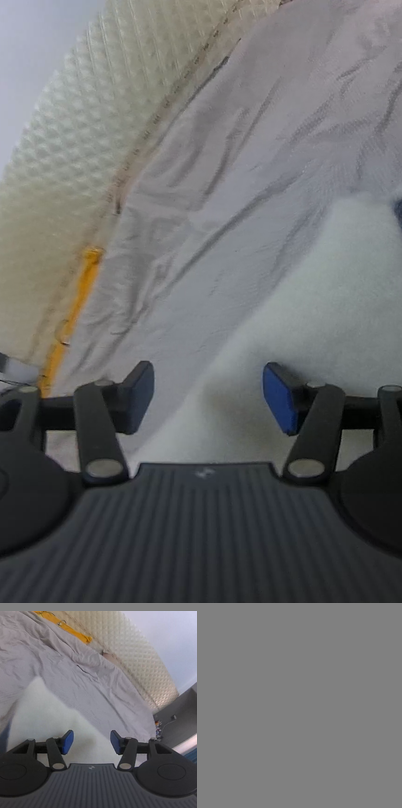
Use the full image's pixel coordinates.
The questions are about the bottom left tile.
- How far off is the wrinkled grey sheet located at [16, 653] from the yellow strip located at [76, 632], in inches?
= 24.0
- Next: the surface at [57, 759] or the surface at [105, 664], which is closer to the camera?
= surface at [57, 759]
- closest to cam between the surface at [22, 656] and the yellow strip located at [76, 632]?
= surface at [22, 656]
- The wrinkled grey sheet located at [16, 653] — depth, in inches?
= 12.0
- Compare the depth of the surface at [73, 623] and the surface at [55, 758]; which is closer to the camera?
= surface at [55, 758]
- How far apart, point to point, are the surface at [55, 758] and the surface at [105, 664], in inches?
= 29.0
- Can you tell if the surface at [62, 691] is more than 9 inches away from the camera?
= yep
